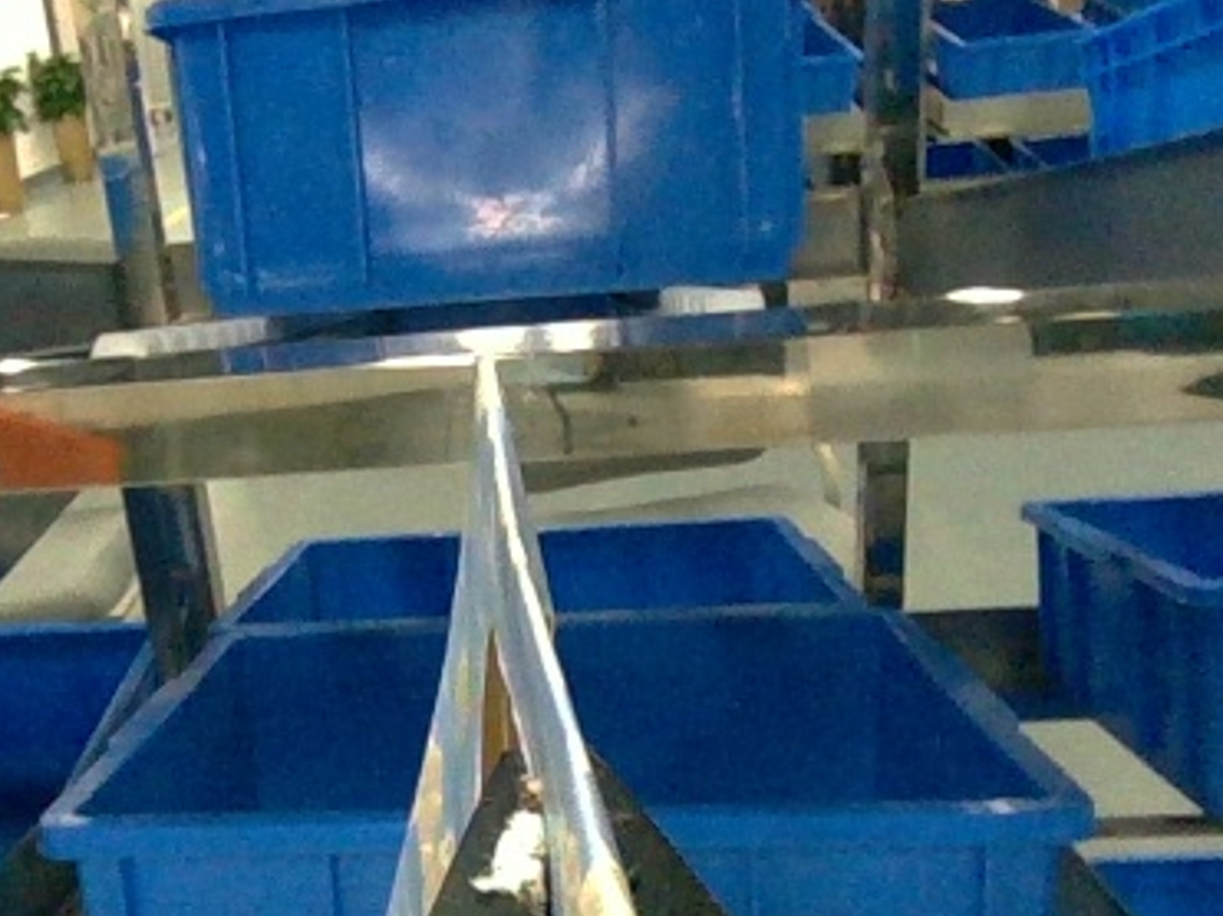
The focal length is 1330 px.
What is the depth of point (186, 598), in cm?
123.4
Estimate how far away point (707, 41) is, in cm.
67.6
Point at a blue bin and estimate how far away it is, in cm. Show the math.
Position in the image: (367, 176)
Endpoints: (190, 163), (800, 105)
Apparent size = √((800 - 190)² + (163 - 105)²) = 613 px
Actual size ≈ 32.6 cm
Distance from the camera = focal length × actual size / apparent size = 1330 × 32.6 / 613 = 70.7 cm
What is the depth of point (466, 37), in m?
0.687
